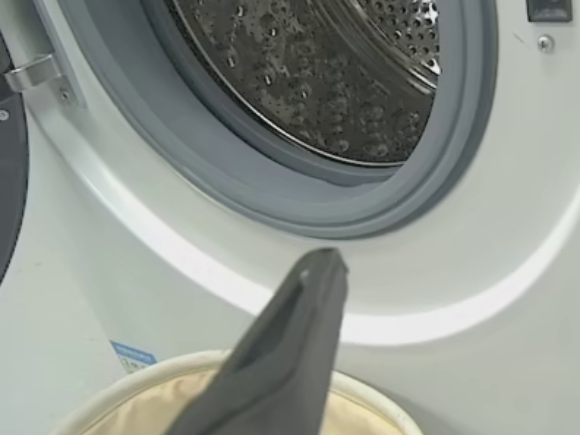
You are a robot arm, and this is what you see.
In terms of distance to the camera, between the spot at x=27, y=317 and the spot at x=201, y=424 the larger belongs to the spot at x=27, y=317.
As far as I can tell, the spot at x=494, y=79 is 372 mm from the camera.
Seen from the camera, the spot at x=437, y=404 lies at a depth of 525 mm.
The 3D distance between the spot at x=201, y=424 and the spot at x=160, y=60 comes to 531 mm.
